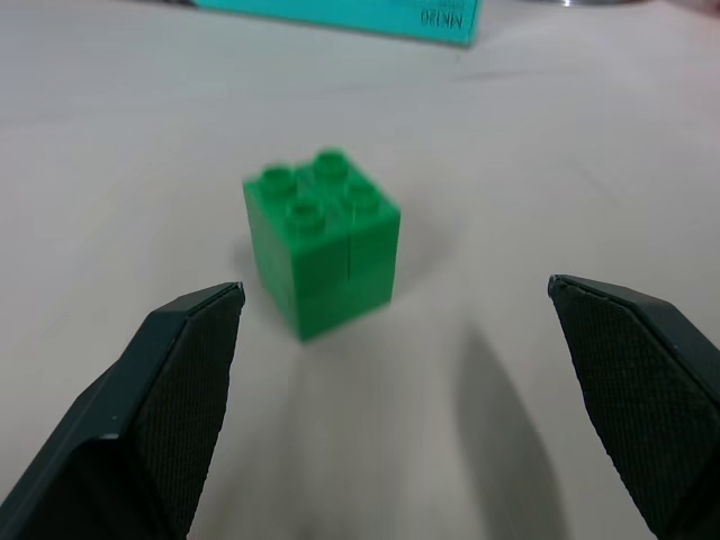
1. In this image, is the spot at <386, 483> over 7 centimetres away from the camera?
Yes.
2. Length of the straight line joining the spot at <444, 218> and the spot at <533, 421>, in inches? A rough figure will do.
About 3 inches.
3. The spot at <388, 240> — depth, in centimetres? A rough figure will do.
About 12 centimetres.
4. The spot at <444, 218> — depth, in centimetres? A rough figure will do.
About 17 centimetres.
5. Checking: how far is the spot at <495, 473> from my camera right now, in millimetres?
About 108 millimetres.
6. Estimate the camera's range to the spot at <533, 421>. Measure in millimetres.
About 118 millimetres.
